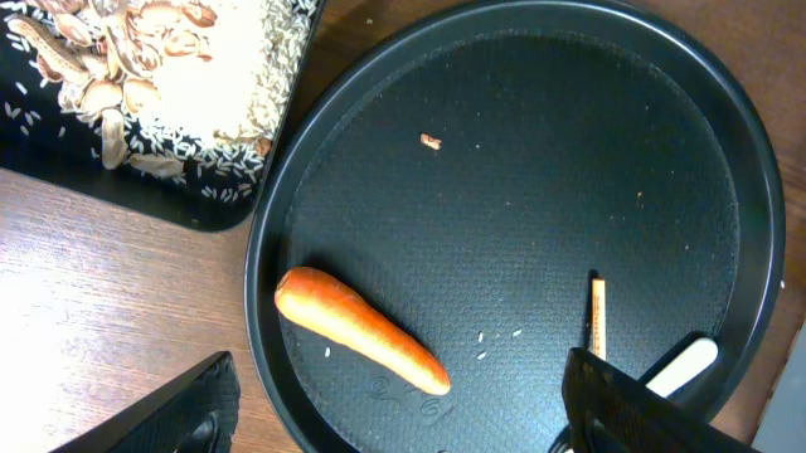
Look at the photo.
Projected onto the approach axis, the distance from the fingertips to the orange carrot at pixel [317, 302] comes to 12.3 cm.
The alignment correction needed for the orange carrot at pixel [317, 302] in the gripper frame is 5.0 cm left and 7.1 cm down.
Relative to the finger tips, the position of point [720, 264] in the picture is higher.
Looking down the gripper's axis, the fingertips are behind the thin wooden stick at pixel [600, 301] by 16.7 cm.
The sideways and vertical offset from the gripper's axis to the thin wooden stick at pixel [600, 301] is 13.9 cm right and 10.2 cm down.
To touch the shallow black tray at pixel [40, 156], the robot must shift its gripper 19.2 cm left, 1.2 cm up and 13.7 cm forward.
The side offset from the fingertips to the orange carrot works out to 5.0 cm left.
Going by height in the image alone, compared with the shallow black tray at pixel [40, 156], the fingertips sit lower.
